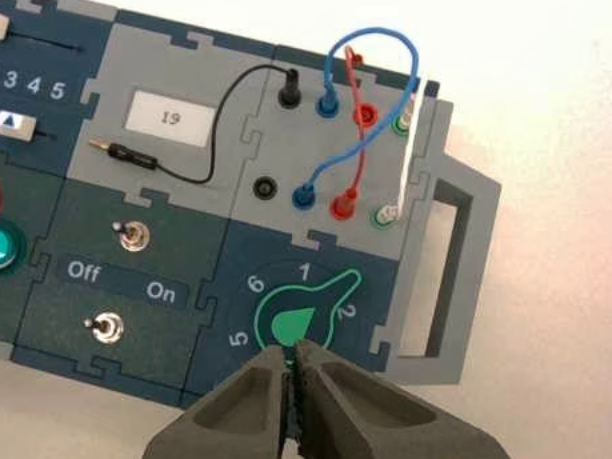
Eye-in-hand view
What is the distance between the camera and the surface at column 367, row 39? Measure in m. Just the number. 0.422
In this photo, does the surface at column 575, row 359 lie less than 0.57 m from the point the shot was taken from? Yes
